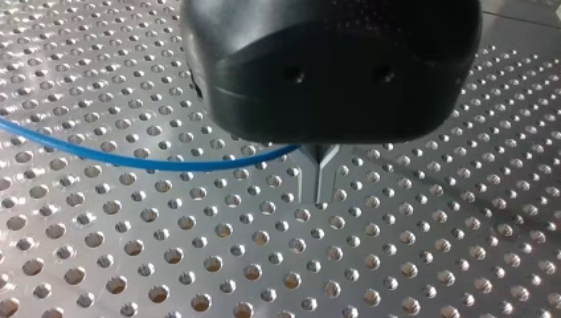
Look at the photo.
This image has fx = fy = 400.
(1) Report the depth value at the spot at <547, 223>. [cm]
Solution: Around 24.0 centimetres.
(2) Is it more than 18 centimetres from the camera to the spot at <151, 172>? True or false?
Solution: true
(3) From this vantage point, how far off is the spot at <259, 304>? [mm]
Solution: The depth is 187 millimetres.
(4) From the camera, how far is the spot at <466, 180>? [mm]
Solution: Maybe 254 millimetres.
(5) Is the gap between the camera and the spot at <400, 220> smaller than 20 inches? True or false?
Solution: true
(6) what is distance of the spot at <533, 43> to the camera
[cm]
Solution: Around 38.2 centimetres.
